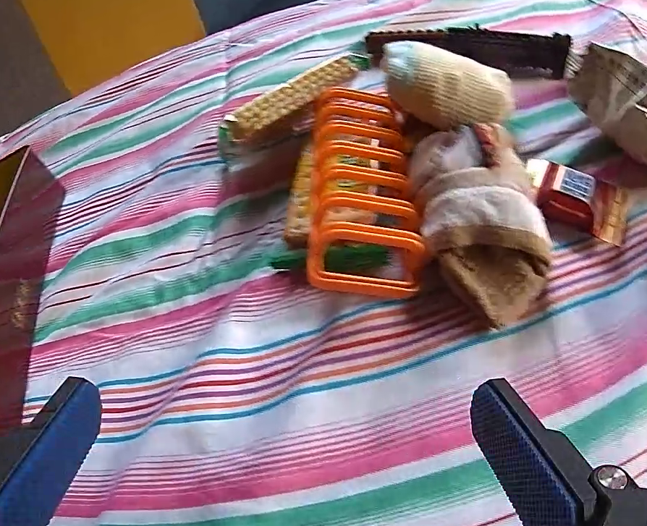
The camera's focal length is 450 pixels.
### what depth is the spot at [548, 415] at
(A) 6 in
(B) 9 in
(A) 6 in

### Estimate the distance between the camera and the spot at [422, 373].
(A) 1 in
(B) 7 in
(C) 15 in
(D) 3 in
(B) 7 in

### Of the spot at [408, 516] and the spot at [131, 81], which lies nearer to the camera?
(A) the spot at [408, 516]
(B) the spot at [131, 81]
(A) the spot at [408, 516]

### From the camera, how far is the spot at [7, 306]?
(A) 9 in
(B) 19 in
(A) 9 in

### In this picture, how far from the camera is the spot at [256, 291]?
(A) 4 in
(B) 9 in
(B) 9 in

### Estimate how far from the lens the spot at [412, 90] is.
(A) 8 in
(B) 2 in
(C) 1 in
(D) 4 in
(A) 8 in

